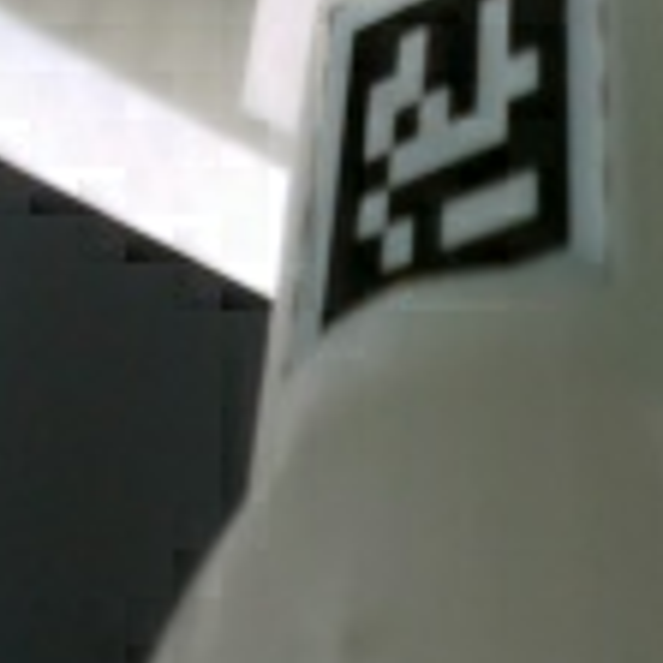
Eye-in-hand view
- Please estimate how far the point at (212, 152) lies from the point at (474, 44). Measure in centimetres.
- The direct distance between the point at (212, 152) and the point at (474, 44) works out to 10 cm.
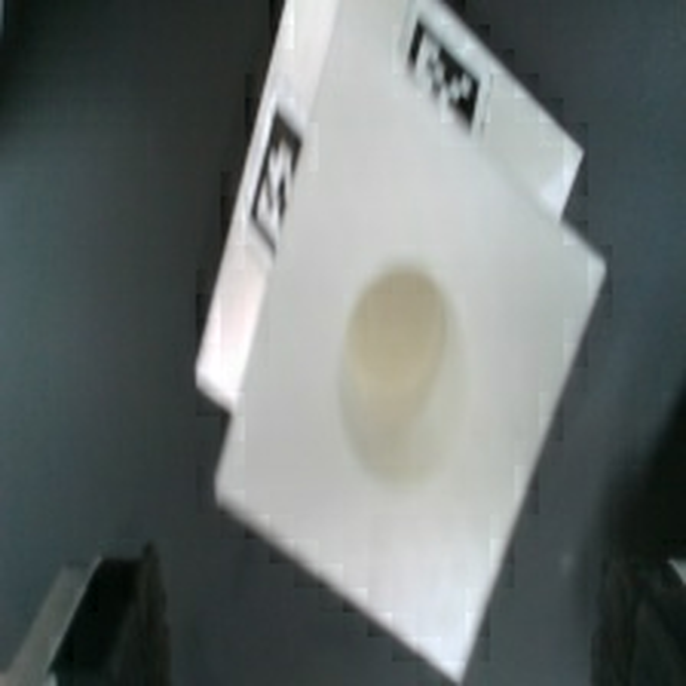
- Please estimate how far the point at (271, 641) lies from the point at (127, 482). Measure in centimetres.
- The direct distance between the point at (271, 641) and the point at (127, 482) works out to 6 cm.
